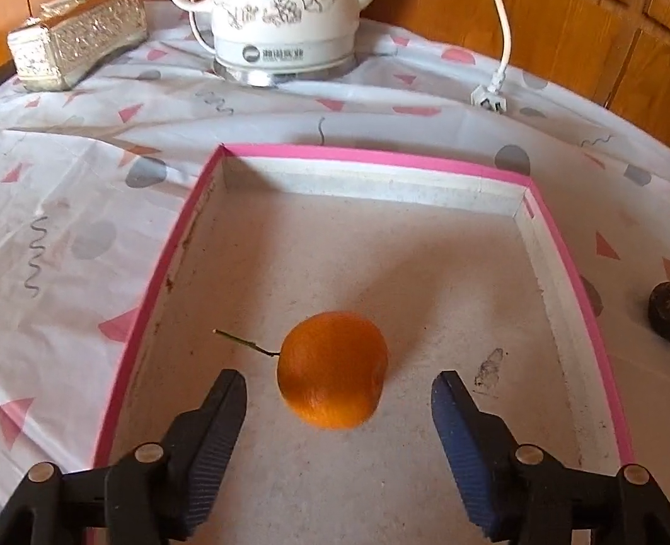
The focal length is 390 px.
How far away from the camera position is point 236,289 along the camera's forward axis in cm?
17.2

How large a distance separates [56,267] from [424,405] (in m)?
0.202

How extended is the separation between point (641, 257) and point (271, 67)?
0.346 metres

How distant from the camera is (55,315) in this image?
0.157m

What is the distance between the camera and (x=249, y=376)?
0.146m

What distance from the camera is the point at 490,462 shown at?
0.228 ft

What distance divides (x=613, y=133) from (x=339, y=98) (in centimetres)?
30.1

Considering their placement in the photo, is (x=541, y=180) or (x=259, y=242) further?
(x=541, y=180)

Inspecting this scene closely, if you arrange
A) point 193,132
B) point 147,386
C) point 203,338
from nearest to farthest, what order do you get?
point 147,386
point 203,338
point 193,132

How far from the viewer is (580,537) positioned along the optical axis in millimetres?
107

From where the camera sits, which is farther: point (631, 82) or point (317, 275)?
point (631, 82)

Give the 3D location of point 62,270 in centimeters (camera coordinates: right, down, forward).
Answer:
(-15.0, -0.1, 17.6)

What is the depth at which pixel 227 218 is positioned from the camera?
0.200 meters

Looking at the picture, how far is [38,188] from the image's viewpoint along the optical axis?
21.8 cm

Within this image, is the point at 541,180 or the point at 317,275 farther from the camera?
the point at 541,180

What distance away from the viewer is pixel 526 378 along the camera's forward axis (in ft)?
0.502

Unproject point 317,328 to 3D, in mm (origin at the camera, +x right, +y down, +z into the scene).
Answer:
(-5, 18, 121)

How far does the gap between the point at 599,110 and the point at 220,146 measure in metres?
0.396

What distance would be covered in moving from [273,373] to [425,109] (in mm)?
211

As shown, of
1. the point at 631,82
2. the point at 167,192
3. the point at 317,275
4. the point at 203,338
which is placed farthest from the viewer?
the point at 631,82

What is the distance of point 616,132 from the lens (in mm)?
322

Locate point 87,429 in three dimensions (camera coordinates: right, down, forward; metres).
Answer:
(-0.100, 0.063, 0.124)

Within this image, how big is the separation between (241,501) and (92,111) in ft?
1.139
